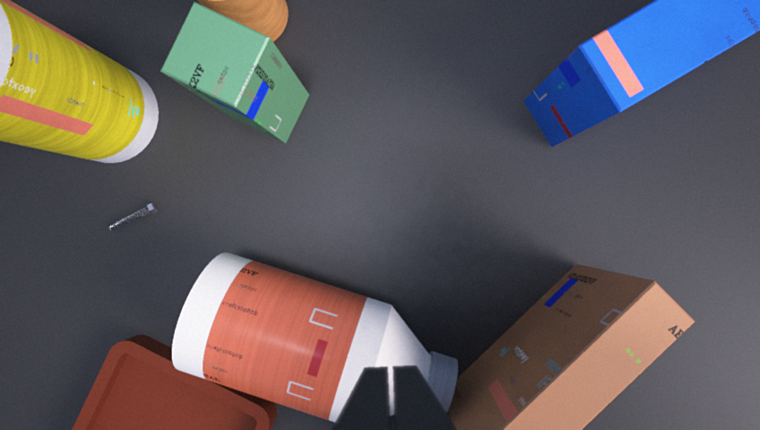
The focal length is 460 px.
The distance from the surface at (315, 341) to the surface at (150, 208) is 5.3 inches.
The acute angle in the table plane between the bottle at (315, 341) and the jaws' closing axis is 20°.
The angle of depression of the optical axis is 87°.
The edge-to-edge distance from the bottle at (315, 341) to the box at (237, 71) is 2.6 inches.
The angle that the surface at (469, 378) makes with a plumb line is 0°.
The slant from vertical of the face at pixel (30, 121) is 0°.
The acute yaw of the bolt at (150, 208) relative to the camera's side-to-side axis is 26°.
